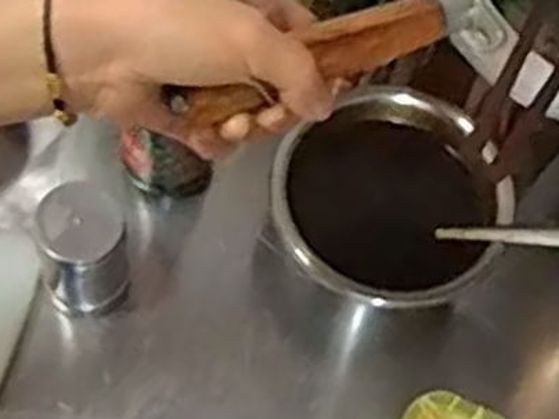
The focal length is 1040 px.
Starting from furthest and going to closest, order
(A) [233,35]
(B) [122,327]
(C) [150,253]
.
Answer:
(C) [150,253] → (B) [122,327] → (A) [233,35]

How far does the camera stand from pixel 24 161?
83.7 centimetres

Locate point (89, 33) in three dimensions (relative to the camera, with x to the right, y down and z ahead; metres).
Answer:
(-0.069, -0.064, 0.373)

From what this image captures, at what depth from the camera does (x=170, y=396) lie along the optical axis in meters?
0.738

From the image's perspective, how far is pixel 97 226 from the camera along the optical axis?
0.686m

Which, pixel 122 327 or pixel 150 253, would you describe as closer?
pixel 122 327

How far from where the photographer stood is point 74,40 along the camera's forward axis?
37.3cm

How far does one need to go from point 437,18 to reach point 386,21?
0.029 metres

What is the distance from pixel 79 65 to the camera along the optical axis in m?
0.378

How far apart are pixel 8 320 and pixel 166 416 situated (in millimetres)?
135

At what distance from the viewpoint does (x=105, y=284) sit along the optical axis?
29.24 inches

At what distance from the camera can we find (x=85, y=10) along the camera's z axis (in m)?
0.372

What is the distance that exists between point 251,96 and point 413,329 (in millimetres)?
465

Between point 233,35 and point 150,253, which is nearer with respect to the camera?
point 233,35

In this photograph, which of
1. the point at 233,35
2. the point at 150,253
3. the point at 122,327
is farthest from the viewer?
the point at 150,253

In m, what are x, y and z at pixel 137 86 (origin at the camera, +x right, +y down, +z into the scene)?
(-0.054, -0.047, 0.389)

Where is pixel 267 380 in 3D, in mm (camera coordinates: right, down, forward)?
(-9, 125, 758)

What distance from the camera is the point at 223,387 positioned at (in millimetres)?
750

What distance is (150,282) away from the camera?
0.905 m

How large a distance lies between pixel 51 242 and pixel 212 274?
151 mm

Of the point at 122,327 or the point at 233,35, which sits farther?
the point at 122,327

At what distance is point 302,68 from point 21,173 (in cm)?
49.4

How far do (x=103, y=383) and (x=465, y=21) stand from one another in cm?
38.1
